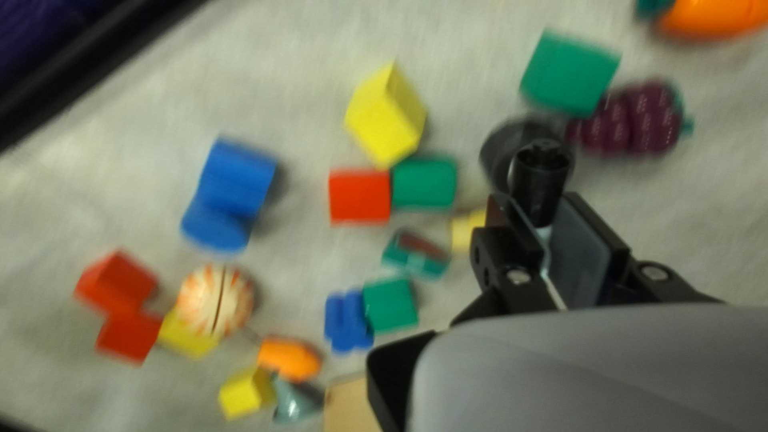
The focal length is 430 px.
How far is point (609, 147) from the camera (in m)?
0.261
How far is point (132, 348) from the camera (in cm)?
36.4
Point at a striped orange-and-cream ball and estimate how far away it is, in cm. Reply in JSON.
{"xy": [215, 300], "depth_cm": 31.0}
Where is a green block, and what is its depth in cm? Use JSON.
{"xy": [570, 72], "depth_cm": 23.9}
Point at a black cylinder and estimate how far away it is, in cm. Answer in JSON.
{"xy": [543, 189], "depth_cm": 14.7}
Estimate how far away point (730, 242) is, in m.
0.372
